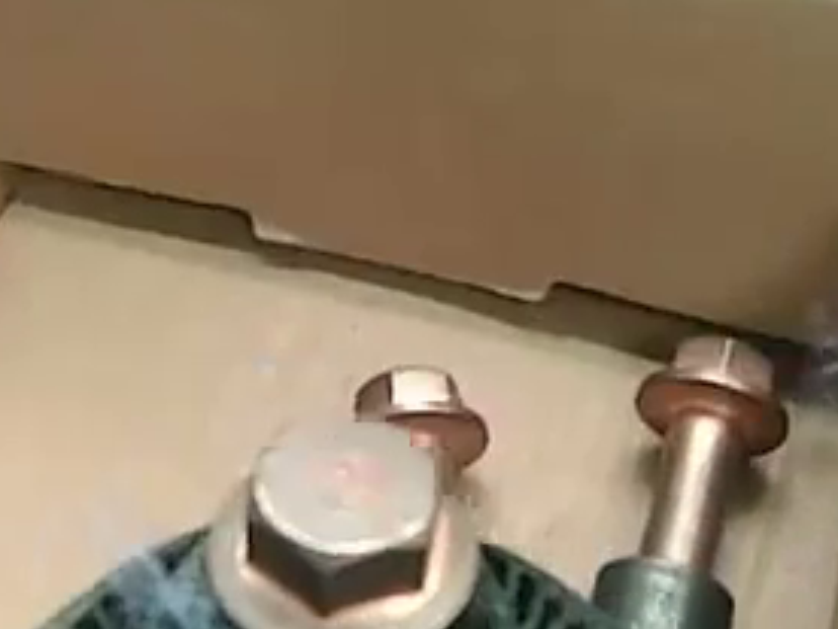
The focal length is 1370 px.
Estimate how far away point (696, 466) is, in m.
0.18
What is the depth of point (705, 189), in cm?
18.6
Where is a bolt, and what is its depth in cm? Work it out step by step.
Pixel: (711, 408)
Endpoints: (711, 338), (711, 563)
Span in pixels = 563 - 338 = 225 px
True span ≈ 3.0 cm
Distance = focal length · true span / span in pixels = 1370 · 3.0 / 225 = 18.3 cm
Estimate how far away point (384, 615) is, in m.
0.10
